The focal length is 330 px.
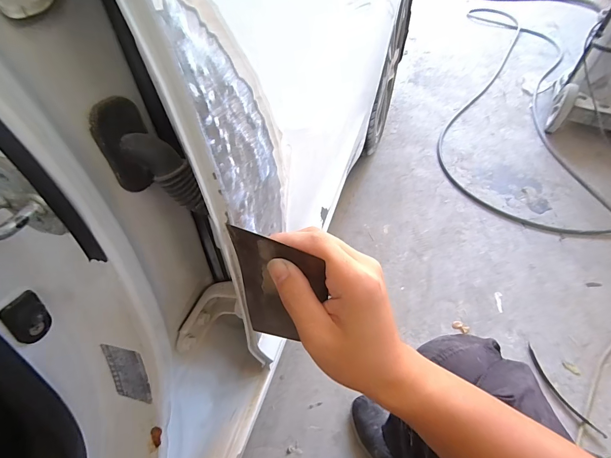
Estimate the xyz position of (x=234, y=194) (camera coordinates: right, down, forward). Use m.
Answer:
(-0.047, -0.023, 0.220)

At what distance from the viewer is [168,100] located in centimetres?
16.4

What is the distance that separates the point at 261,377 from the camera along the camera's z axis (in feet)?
1.849

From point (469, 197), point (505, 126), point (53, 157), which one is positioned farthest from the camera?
point (505, 126)

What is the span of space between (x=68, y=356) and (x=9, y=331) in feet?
0.201

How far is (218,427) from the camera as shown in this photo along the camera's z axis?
487 mm

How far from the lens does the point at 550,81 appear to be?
65.64 inches

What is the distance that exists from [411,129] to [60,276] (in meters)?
1.454

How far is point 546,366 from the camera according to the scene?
2.731 ft

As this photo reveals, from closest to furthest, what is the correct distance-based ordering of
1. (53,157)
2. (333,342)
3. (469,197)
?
(53,157), (333,342), (469,197)

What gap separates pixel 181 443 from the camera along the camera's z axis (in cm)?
40.4

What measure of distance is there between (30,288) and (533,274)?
1.188 meters

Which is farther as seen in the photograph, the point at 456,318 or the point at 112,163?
the point at 456,318

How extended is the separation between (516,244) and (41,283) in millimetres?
1206

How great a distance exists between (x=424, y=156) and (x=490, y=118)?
0.460 meters

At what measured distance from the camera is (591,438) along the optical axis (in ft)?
2.432

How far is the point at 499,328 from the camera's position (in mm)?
898

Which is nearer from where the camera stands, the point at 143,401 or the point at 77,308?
the point at 77,308

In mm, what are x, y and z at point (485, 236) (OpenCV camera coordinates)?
(596, 24, 1096)

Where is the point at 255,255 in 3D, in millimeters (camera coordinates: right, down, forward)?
(-36, 20, 242)

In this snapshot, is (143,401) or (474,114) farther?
(474,114)

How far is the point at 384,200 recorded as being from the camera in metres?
1.215

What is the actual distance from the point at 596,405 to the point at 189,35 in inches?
42.98
